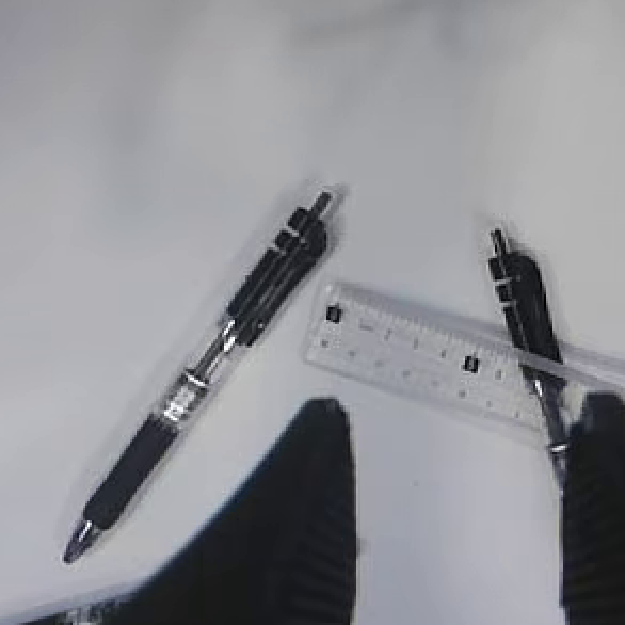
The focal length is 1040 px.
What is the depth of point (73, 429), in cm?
35.6
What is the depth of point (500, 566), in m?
0.36
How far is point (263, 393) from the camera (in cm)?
35.8
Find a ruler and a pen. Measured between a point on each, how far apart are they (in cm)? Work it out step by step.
Ruler: pixel (453, 363), depth ≈ 35.8 cm
Pen: pixel (297, 248), depth ≈ 35.0 cm
Difference across the image ≈ 6.6 cm
Depth difference = 35.8 - 35.0 = 0.8 cm
Total distance = √(difference across the image² + depth difference²) = √(6.6² + 0.8²) = 6.6 cm
